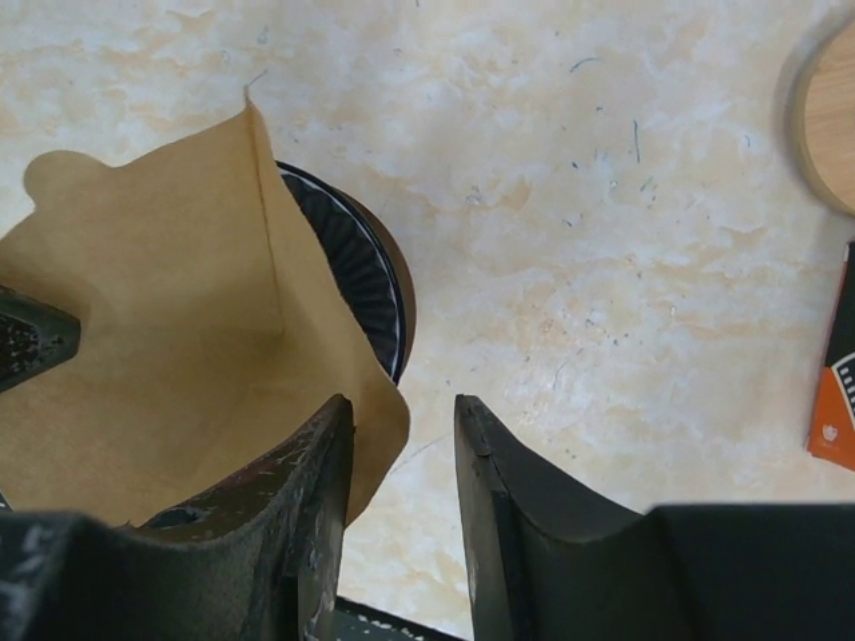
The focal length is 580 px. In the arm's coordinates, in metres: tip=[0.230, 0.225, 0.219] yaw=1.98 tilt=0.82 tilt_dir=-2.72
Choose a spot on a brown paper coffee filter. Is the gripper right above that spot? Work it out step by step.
Brown paper coffee filter: pixel (163, 246)
Where the gripper would land: (405, 404)
Error right in the image ≈ -0.058 m
Error up in the image ≈ 0.040 m
Image right, in the arm's axes = (cos(yaw), sin(yaw)) = (cos(1.98), sin(1.98)) = (-0.398, 0.917)
Image up, in the arm's axes = (-sin(yaw), cos(yaw)) = (-0.917, -0.398)
Move = error right × image right + error up × image up = -0.058 × (-0.398, 0.917) + 0.040 × (-0.917, -0.398) = (-0.014, -0.069) m
New position = tip + move = (0.230, 0.225) + (-0.014, -0.069) = (0.216, 0.156) m
Distance to move = √((-0.014)² + (-0.069)²) = 0.070 m
Lined up (within 0.02 m)? 0.070 ≥ 0.02, so no
